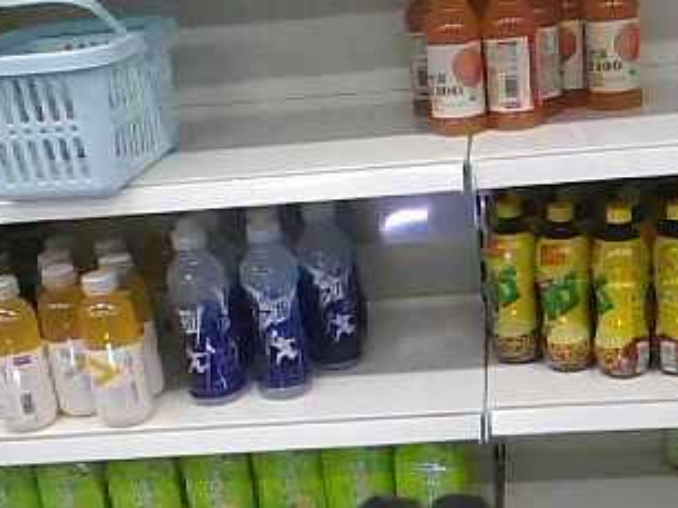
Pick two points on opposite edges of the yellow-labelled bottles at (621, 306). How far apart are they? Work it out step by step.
Physical size ≈ 20.9 cm
Edges: (621, 200), (621, 376)
Size in the image = 376 - 200 = 176 px
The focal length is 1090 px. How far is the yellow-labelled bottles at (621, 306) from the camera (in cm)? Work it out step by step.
Distance = focal length · physical size / size in the image = 1090 · 20.9 / 176 = 129.4 cm
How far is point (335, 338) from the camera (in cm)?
139.9
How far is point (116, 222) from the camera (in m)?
1.410
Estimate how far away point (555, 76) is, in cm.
130.5
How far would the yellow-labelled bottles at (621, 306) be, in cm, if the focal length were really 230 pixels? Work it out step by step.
Distance = focal length · physical size / size in the image = 230 · 20.9 / 176 = 27.3 cm
